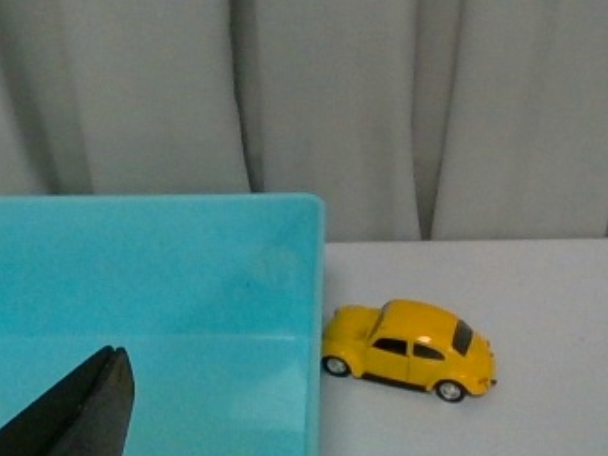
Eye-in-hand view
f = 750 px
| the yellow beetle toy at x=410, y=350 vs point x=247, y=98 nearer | yellow beetle toy at x=410, y=350 |
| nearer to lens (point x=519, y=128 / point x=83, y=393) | point x=83, y=393 |
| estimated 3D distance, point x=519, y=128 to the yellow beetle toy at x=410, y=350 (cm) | 18.3 |
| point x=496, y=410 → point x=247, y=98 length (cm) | 25.8 |
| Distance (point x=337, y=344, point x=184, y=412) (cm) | 9.6 |
